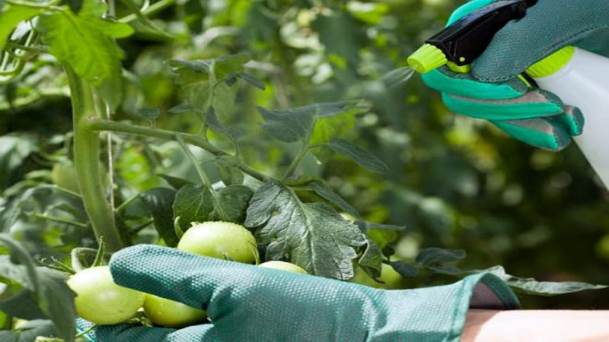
Looking at this picture, how long is the green tomato at x=220, y=241? (Unit: cm) A rough figure will do. -> Roughly 5 cm.
i need the depth for the serrated leaf at x=304, y=232
(Unit: cm) A rough figure will do. -> Roughly 103 cm.
Range to the tomato cluster? (Unit: cm) A rough figure will do. -> Roughly 100 cm.
Planning a pinch grasp on the green stem at x=90, y=163: how wide is it? (Unit: cm) A rough figure will do. -> Roughly 2 cm.
Guess how far the plant branch at x=168, y=136 is from the lens. (Unit: cm) A rough figure will do. -> Roughly 108 cm.
